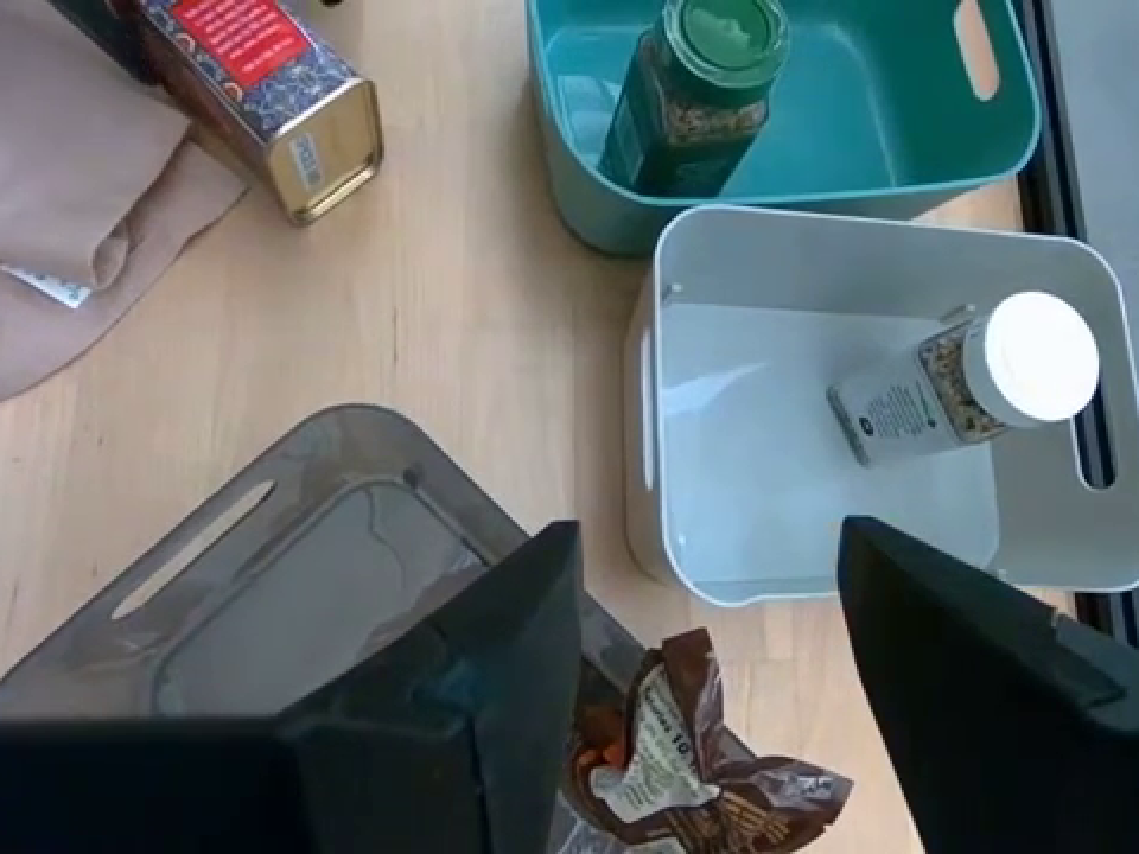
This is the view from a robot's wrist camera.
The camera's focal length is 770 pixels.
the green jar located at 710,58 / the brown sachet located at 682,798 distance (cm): 23.4
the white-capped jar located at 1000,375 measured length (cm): 10.7
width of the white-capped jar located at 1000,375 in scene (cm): 4.1
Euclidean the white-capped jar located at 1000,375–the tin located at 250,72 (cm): 27.1
